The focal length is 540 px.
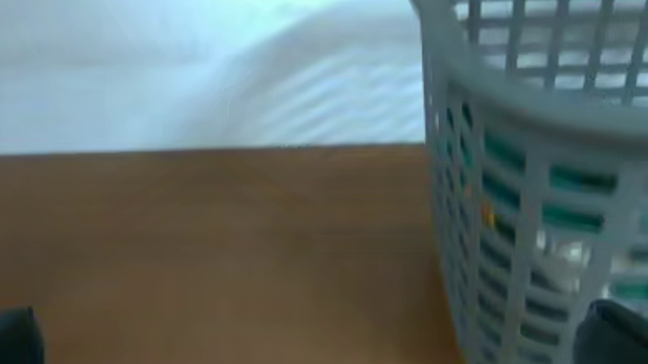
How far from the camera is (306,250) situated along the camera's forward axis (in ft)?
1.700

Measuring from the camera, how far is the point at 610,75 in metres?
0.467

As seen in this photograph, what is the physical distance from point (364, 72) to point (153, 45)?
0.238m

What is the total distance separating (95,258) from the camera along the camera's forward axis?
1.711ft

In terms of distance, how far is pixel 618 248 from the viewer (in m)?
0.236

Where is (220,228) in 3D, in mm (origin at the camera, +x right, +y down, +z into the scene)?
(-105, 46, 548)

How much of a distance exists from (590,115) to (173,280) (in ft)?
1.308

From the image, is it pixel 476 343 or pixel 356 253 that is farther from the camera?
pixel 356 253

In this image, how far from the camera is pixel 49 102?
0.636 metres

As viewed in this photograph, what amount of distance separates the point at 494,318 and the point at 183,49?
0.441 meters

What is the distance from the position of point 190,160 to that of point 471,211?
1.437 ft

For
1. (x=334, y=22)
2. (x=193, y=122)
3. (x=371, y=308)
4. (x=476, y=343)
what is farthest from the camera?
(x=193, y=122)

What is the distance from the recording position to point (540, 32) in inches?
17.50

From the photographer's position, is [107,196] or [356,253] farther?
[107,196]

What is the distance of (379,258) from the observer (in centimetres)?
50.6

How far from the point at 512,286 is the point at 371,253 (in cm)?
23.8

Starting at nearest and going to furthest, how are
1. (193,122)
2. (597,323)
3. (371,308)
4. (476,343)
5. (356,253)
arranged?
(597,323), (476,343), (371,308), (356,253), (193,122)

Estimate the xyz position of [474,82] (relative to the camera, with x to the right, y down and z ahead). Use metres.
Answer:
(0.060, -0.040, 0.213)

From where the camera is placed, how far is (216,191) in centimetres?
59.5

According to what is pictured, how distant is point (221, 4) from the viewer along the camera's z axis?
559 millimetres

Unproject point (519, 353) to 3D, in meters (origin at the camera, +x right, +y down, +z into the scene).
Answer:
(0.111, 0.097, 0.314)

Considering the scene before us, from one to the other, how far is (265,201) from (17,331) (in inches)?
19.27

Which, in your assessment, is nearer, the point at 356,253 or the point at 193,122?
the point at 356,253
